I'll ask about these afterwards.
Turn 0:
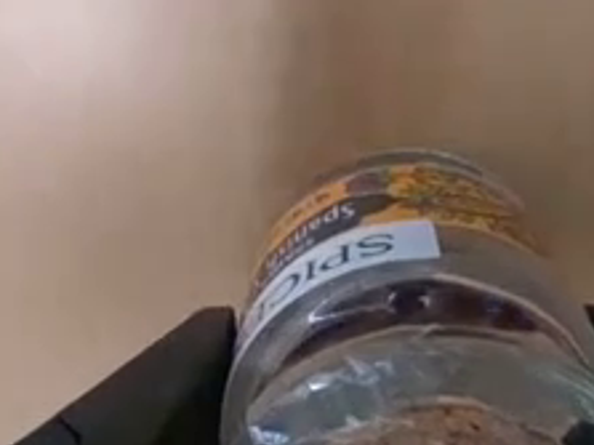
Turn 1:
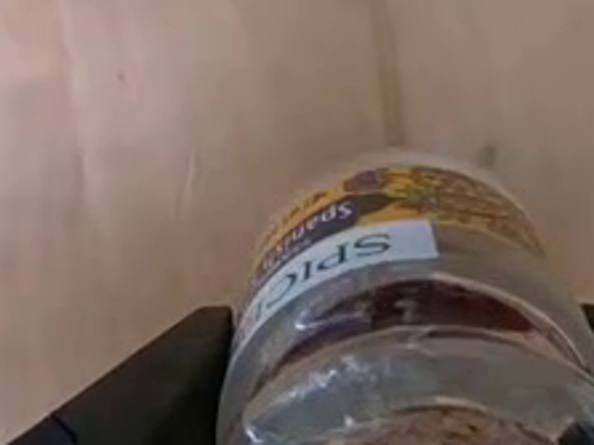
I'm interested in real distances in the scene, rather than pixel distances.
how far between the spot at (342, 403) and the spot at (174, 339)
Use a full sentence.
The 3D distance between the spot at (342, 403) and the spot at (174, 339) comes to 2.9 cm.

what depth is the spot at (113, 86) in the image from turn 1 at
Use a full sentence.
The distance from the camera to the spot at (113, 86) in the image from turn 1 comes out to 12.9 cm.

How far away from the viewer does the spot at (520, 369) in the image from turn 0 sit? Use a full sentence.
The estimated depth of the spot at (520, 369) in the image from turn 0 from the camera is 7.4 cm.

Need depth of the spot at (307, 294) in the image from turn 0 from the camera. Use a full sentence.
The distance between the lens and the spot at (307, 294) in the image from turn 0 is 8.6 cm.

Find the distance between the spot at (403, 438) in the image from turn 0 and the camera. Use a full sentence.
The camera is separated from the spot at (403, 438) in the image from turn 0 by 7.1 cm.

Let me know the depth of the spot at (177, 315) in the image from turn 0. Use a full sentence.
From where the picture was taken, the spot at (177, 315) in the image from turn 0 is about 12.1 cm away.

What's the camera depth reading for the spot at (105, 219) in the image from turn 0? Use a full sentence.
Measured from the camera, the spot at (105, 219) in the image from turn 0 is 11.7 cm away.

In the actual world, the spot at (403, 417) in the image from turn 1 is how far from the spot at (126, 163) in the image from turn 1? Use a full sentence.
From the spot at (403, 417) in the image from turn 1 to the spot at (126, 163) in the image from turn 1 it is 7.1 cm.

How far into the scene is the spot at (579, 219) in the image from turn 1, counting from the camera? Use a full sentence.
Measured from the camera, the spot at (579, 219) in the image from turn 1 is 13.4 cm away.

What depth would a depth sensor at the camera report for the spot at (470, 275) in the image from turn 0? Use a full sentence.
The camera depth at the spot at (470, 275) in the image from turn 0 is 8.2 cm.

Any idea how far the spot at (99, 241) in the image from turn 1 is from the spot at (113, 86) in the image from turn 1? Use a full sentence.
Measured in 3D, the distance from the spot at (99, 241) in the image from turn 1 to the spot at (113, 86) in the image from turn 1 is 2.3 cm.

